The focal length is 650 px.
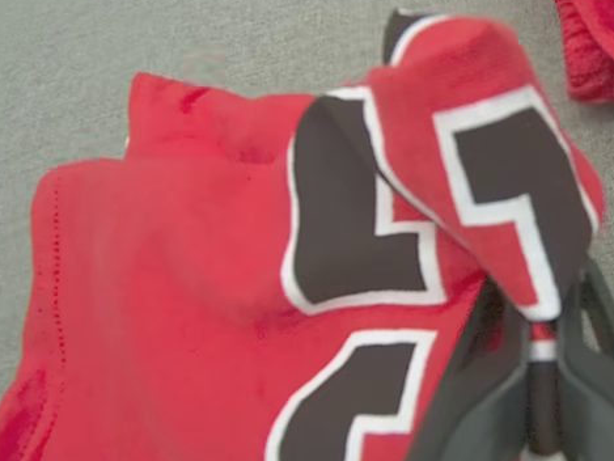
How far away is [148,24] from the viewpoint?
320 mm

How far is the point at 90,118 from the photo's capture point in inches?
11.85

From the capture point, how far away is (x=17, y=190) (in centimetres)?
30.1

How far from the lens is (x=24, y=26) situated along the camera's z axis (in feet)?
1.222

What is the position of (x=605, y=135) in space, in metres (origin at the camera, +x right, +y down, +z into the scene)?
(0.090, -0.029, 0.184)

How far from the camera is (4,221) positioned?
0.296m

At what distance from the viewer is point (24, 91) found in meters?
0.336

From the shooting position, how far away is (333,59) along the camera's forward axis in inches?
9.93

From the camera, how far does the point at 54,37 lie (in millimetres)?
352

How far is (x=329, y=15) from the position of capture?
0.266m
